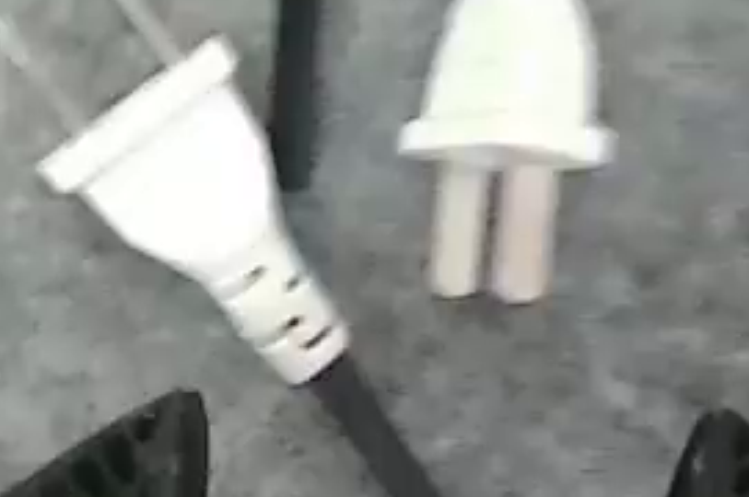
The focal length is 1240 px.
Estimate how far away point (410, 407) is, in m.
0.161
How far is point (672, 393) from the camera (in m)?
0.168
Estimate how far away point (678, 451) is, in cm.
17.0
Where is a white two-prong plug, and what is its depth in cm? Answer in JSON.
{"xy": [172, 169], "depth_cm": 13.6}
